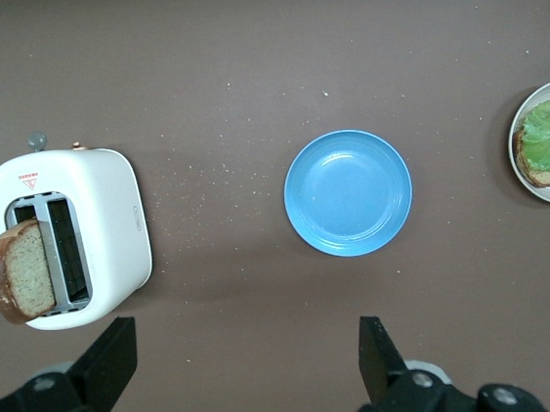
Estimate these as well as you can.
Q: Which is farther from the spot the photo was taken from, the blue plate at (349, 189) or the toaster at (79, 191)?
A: The blue plate, I'd say.
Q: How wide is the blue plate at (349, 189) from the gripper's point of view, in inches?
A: I'd put it at 7.7 in.
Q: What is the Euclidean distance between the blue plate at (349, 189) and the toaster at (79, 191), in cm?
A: Close to 38.4 cm.
